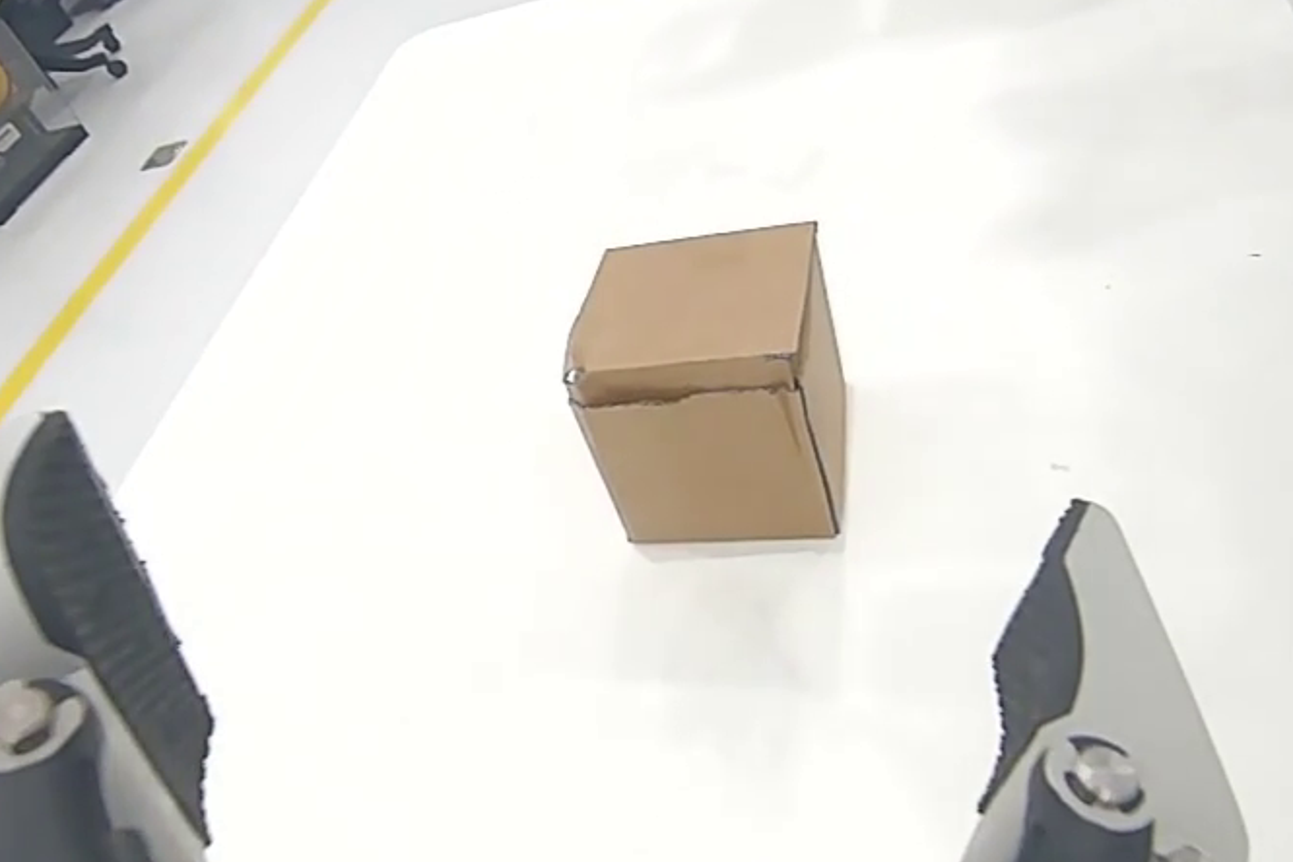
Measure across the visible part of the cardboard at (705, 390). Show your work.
Real size ≈ 10.9 cm
Edge pixels: (686, 240), (725, 540)
Apparent size = sqrt((725 - 686)^2 + (540 - 240)^2) = 303 px
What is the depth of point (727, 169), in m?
0.511
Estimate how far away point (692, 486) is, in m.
0.329
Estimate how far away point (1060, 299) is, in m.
0.371
